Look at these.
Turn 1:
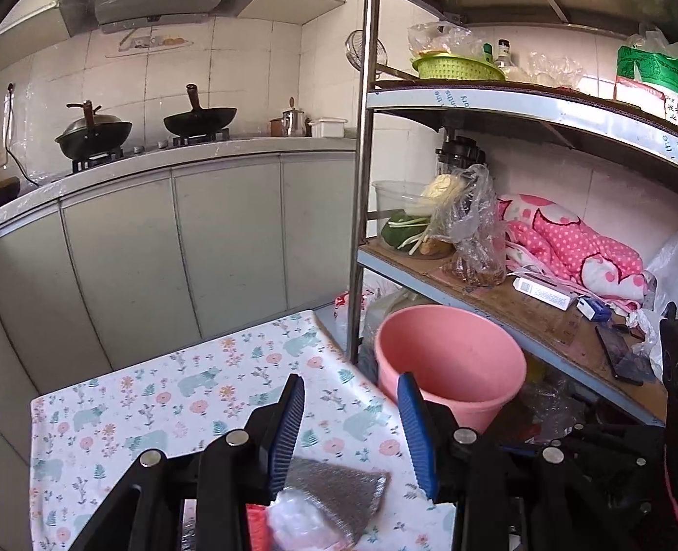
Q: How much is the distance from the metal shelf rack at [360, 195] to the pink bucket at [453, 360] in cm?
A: 44.1
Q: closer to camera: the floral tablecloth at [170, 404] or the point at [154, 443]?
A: point at [154, 443]
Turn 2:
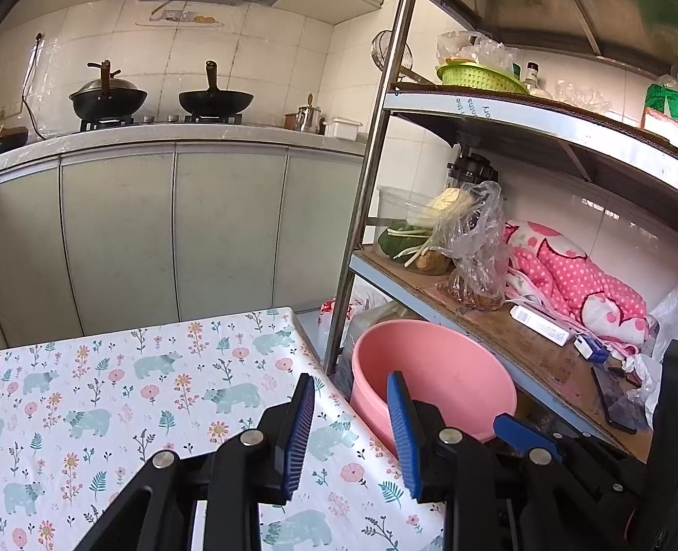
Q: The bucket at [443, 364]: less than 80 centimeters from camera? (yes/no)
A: yes
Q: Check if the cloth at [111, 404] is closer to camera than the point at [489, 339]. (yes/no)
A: yes
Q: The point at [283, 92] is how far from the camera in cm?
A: 139.6
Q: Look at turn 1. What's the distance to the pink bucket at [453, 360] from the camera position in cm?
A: 50.4
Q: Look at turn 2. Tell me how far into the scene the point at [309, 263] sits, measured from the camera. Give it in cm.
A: 127.4
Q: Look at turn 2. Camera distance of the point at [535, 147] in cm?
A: 65.0
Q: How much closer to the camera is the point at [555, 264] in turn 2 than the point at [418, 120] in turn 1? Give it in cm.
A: 16.4
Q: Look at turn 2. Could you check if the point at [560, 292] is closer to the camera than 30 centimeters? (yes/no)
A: no
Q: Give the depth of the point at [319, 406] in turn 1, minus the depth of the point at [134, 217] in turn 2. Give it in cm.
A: -43.9
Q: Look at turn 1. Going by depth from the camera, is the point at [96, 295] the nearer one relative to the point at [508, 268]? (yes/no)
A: no
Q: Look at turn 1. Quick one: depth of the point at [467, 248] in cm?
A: 53.0
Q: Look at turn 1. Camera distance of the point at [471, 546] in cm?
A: 3.5
